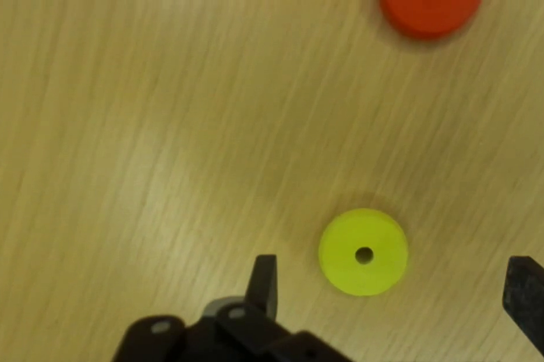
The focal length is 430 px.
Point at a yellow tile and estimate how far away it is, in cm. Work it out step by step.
Position in the image: (364, 275)
Edge pixels: (318, 252), (408, 252)
Size in the image = 408 - 318 = 90 px
True size ~ 3.6 cm
Distance = focal length * true size / size in the image = 430 * 3.6 / 90 = 17.2 cm
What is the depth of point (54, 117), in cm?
17.2
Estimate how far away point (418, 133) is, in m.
0.17
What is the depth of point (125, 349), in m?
0.10
